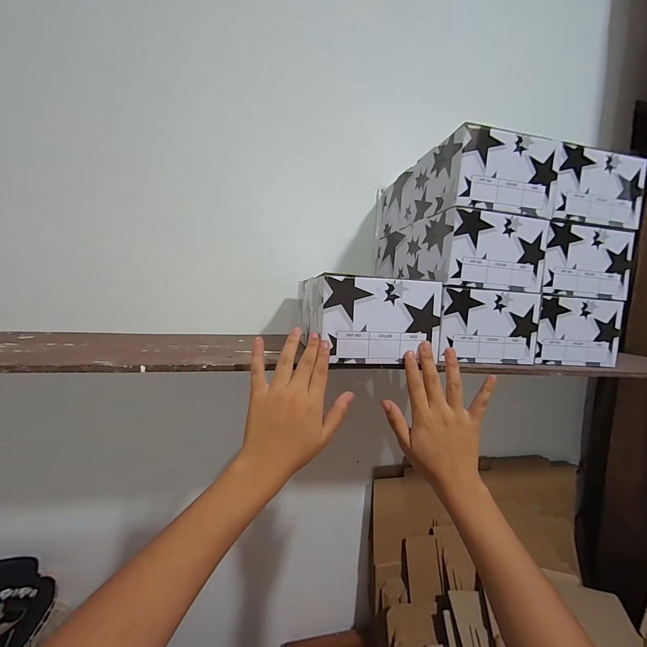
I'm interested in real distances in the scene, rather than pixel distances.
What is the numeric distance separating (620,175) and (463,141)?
0.249m

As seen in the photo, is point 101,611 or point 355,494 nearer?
point 101,611

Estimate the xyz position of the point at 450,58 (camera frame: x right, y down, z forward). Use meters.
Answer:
(0.316, -0.658, 0.815)

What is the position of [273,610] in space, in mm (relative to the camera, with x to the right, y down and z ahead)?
(-116, 664, 760)

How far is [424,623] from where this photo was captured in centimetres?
67.6

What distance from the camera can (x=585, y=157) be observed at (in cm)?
45.6

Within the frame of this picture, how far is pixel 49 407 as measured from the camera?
75.7 centimetres

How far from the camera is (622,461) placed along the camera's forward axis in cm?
74.0

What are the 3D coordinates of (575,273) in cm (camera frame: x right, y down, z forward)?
(36.2, -7.1, 47.1)

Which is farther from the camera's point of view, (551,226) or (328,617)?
(328,617)

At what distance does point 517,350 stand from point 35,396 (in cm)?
96.7

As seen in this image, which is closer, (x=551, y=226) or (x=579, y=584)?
(x=551, y=226)

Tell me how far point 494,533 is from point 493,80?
0.983 metres

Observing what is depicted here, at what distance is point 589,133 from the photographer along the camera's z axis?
2.514ft

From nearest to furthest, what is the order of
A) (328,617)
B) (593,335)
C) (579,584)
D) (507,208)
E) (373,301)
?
(373,301) < (507,208) < (593,335) < (579,584) < (328,617)

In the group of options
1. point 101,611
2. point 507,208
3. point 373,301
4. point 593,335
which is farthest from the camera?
point 593,335

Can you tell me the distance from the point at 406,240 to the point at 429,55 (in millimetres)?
606

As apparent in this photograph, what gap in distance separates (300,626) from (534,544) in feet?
1.898

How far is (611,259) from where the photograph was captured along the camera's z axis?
1.574ft

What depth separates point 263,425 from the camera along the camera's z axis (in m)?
0.303

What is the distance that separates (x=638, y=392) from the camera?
0.704m

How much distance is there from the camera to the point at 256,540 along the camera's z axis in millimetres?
730

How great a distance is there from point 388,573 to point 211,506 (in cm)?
65.4
